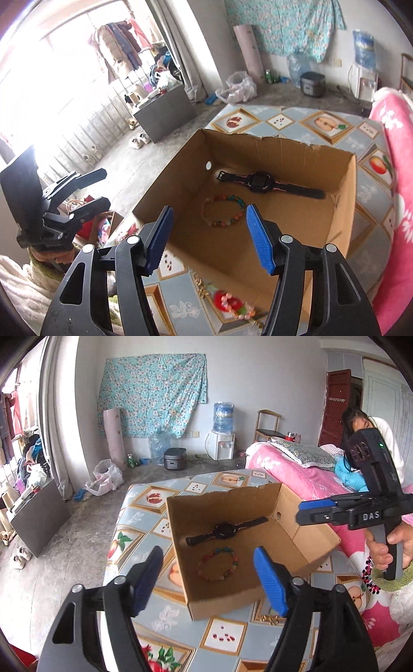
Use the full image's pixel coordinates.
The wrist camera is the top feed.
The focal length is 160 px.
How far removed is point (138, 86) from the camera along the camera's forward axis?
1.572 metres

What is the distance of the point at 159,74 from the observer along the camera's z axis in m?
1.419

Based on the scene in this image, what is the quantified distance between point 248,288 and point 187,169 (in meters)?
0.250

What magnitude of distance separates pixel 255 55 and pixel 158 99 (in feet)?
3.923

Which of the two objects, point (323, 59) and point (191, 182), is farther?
point (323, 59)

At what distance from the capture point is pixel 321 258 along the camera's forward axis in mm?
58

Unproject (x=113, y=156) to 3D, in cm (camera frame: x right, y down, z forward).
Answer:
(-131.1, -17.9, 183.6)

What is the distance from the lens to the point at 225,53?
4.797 ft

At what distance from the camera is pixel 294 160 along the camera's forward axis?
24.6 centimetres

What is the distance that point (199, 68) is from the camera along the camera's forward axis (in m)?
1.561

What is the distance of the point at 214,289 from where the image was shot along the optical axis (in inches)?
8.47

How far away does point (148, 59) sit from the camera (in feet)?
6.745

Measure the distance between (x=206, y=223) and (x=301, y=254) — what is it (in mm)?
257

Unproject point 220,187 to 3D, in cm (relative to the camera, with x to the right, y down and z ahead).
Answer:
(2.1, 3.8, 35.0)

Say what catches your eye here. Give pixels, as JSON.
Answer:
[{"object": "gold chain", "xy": [203, 286]}]

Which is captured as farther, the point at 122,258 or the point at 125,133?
the point at 125,133

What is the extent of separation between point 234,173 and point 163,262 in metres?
0.249

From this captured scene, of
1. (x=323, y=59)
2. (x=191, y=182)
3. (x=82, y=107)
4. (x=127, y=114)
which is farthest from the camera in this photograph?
(x=127, y=114)
